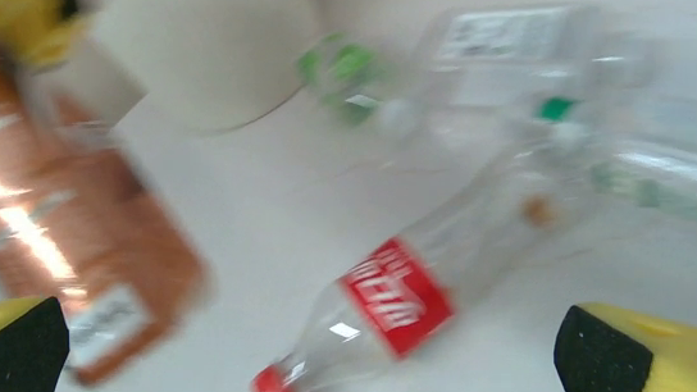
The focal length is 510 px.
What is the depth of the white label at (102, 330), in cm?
14.6
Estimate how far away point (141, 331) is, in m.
0.147
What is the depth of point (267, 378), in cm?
30.1
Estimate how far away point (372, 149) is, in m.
0.454
